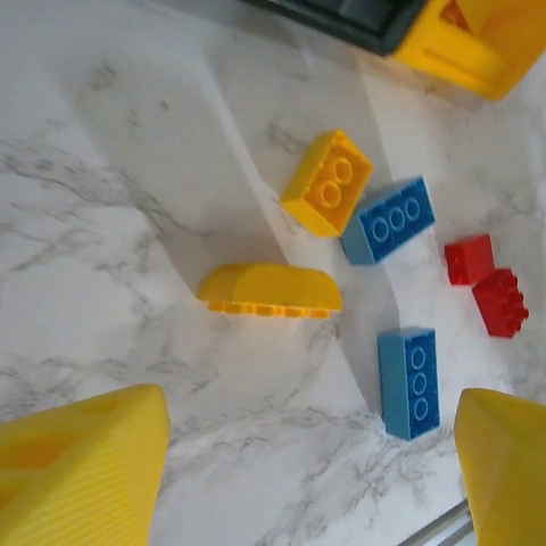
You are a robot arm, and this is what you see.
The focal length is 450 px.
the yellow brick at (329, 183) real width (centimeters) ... 4
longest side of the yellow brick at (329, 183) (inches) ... 2
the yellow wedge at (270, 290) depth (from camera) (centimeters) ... 20
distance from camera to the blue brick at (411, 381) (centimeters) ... 27
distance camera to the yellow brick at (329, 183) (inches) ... 9
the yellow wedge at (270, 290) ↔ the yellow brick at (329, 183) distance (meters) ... 0.07
